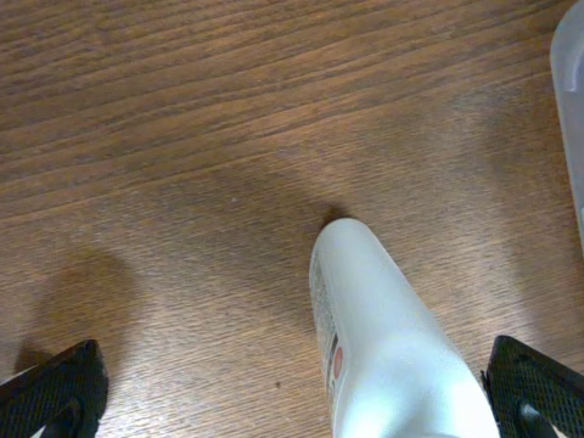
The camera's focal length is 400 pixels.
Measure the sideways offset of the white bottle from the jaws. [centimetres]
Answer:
right 1.8
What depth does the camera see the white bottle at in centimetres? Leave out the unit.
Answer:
6.6
